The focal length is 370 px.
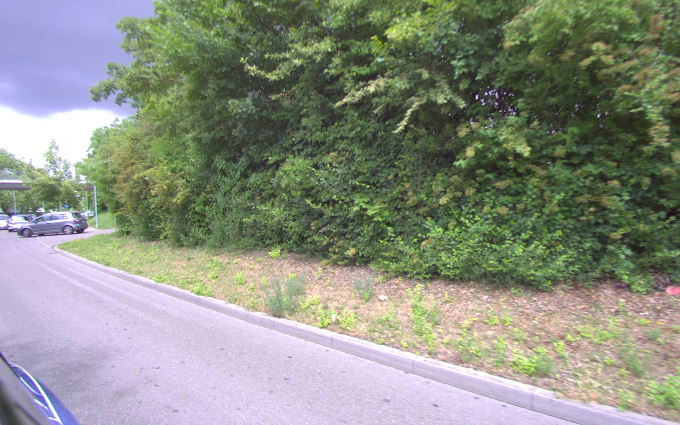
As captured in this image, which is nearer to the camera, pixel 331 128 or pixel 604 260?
pixel 604 260

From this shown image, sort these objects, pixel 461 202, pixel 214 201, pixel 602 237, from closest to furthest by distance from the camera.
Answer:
pixel 602 237 → pixel 461 202 → pixel 214 201

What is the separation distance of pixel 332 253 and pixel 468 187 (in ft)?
9.76

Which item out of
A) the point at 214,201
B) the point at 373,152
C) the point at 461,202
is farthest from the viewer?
the point at 214,201

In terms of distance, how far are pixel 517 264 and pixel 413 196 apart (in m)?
1.73

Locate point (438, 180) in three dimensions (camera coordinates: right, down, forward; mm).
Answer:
(1440, -458, 5442)

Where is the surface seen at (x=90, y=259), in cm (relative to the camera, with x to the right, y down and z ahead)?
(-739, 135, 1107)

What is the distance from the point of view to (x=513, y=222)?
15.9ft

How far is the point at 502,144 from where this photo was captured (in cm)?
463

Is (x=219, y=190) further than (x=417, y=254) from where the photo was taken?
Yes

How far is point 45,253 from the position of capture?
14.7 m

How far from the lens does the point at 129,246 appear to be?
12858mm

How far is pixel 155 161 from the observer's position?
11.5 m

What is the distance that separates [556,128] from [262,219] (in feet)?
18.6

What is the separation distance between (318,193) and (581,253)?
13.9ft

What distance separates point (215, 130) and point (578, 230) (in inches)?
320

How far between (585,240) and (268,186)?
6.09 m

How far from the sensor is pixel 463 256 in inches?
201

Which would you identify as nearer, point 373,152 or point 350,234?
point 373,152

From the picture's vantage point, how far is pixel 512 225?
15.9 ft

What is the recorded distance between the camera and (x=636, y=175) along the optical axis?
4.27 metres

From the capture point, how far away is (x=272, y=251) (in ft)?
27.0

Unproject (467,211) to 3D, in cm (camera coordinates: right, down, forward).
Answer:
(180, -2, 526)
